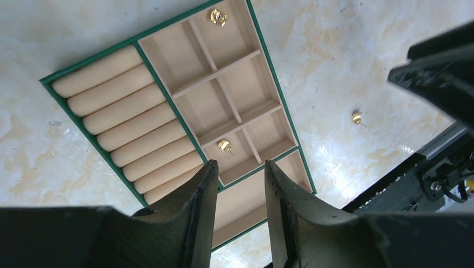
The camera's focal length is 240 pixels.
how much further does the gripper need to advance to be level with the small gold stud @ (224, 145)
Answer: 5.9 centimeters
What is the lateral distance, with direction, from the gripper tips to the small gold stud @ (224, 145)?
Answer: left 1.5 centimeters
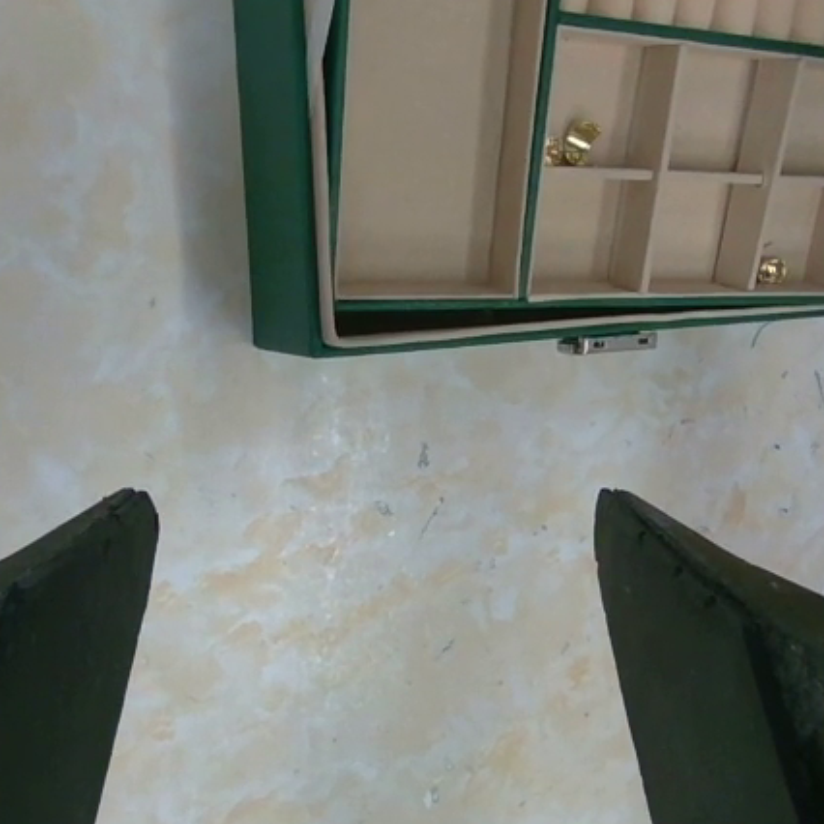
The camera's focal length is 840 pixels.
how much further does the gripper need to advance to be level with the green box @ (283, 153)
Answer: 13.6 centimeters
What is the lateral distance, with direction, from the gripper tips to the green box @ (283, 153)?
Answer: left 2.7 centimeters
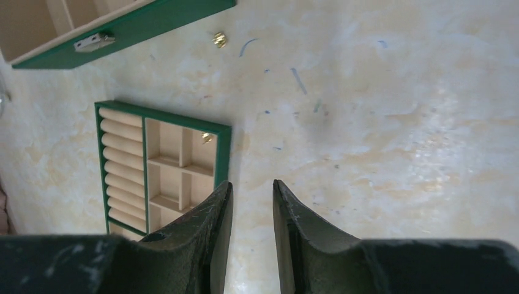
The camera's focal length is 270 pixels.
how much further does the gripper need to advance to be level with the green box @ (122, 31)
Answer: 13.7 centimeters
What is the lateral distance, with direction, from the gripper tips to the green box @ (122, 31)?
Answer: left 11.1 centimeters
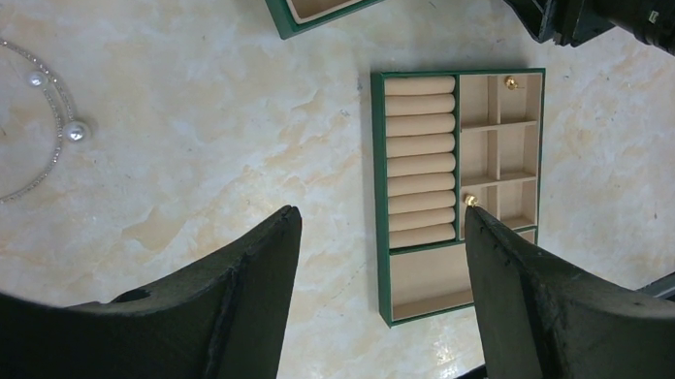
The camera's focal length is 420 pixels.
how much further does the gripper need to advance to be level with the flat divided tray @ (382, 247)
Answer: 9.2 centimeters
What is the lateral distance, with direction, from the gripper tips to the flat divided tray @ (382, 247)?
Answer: right 0.1 centimeters
